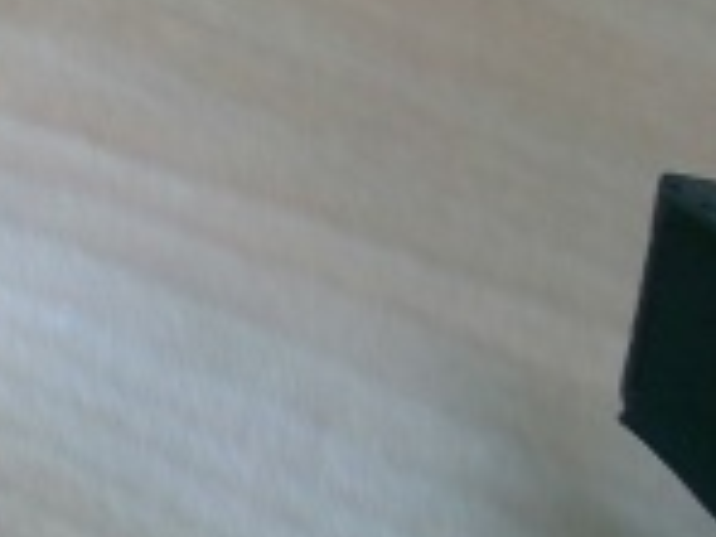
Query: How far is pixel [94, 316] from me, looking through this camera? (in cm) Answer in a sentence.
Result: Its depth is about 12.8 centimeters.
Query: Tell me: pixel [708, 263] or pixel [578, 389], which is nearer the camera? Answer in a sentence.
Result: Pixel [708, 263] sits closer.
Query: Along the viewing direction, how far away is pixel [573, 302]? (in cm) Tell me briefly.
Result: Close to 13.5 centimeters.
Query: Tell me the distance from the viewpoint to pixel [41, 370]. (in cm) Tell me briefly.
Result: Close to 12.4 centimeters.
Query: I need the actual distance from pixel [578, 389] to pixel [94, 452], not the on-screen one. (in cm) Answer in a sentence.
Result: It comes to 5.6 centimeters.
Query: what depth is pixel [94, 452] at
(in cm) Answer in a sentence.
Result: Pixel [94, 452] sits about 12.2 centimeters away.
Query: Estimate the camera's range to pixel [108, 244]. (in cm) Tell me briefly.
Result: Estimated at 13.2 centimeters.
